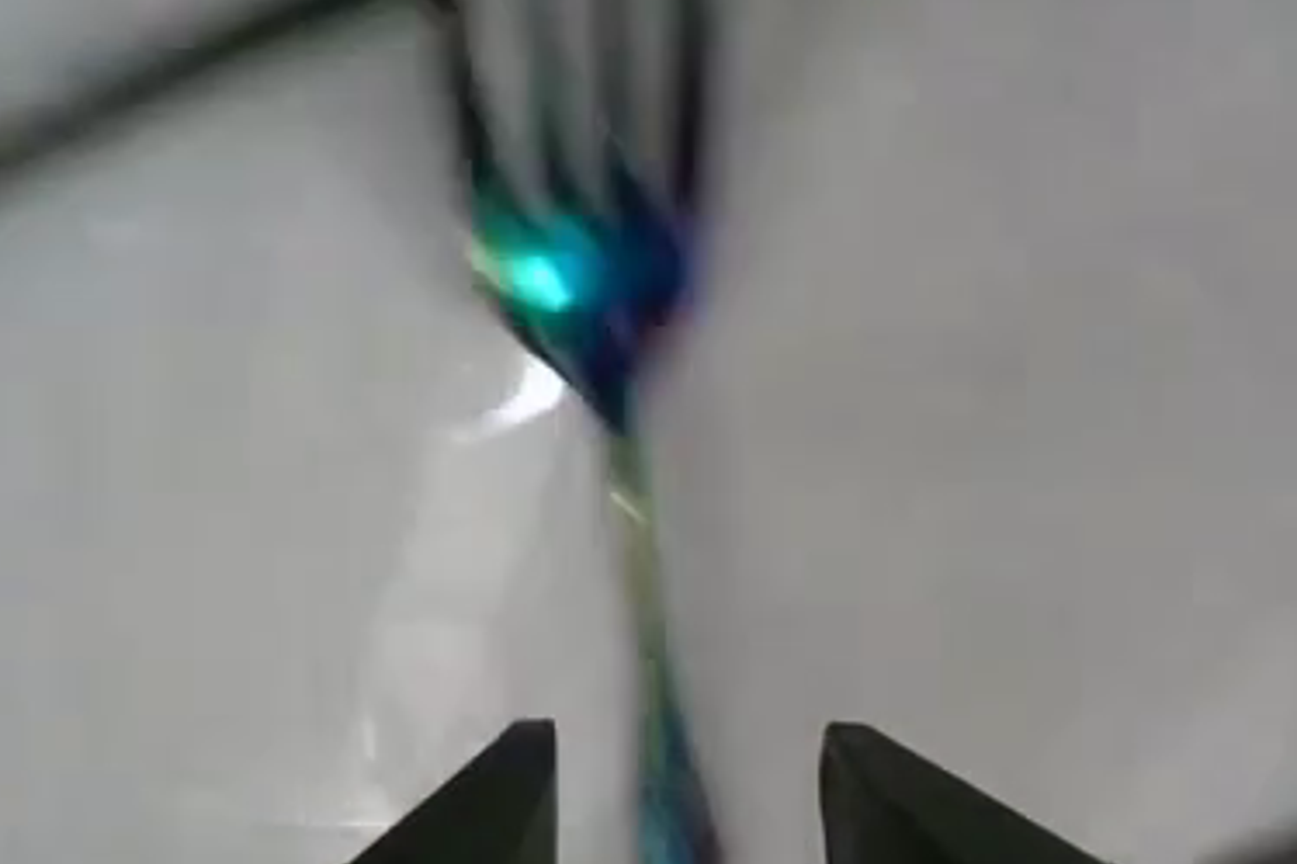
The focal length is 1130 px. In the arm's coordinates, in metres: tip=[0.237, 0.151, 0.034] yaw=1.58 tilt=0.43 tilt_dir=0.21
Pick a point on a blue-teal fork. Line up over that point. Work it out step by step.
Blue-teal fork: pixel (619, 459)
Where the gripper would land: (645, 504)
Error right in the picture ≈ -0.004 m
Error up in the picture ≈ 0.007 m
Picture right, in the arm's axes = (cos(yaw), sin(yaw)) = (cos(1.58), sin(1.58)) = (-0.009, 1.000)
Picture up, in the arm's axes = (-sin(yaw), cos(yaw)) = (-1.000, -0.009)
Move = error right × picture right + error up × picture up = -0.004 × (-0.009, 1.000) + 0.007 × (-1.000, -0.009) = (-0.007, -0.004) m
Goal = tip + move = (0.237, 0.151) + (-0.007, -0.004) = (0.230, 0.147) m
Distance to move = √((-0.007)² + (-0.004)²) = 0.008 m
Lined up already (within 0.02 m)? 0.008 < 0.02, so yes
